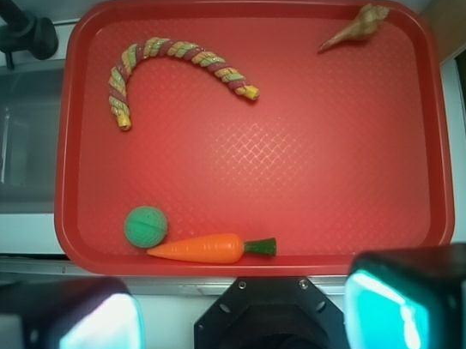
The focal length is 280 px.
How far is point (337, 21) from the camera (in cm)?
31.8
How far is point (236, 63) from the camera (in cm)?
30.9
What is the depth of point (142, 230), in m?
0.266
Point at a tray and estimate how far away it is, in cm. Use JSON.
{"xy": [329, 156], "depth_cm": 30.2}
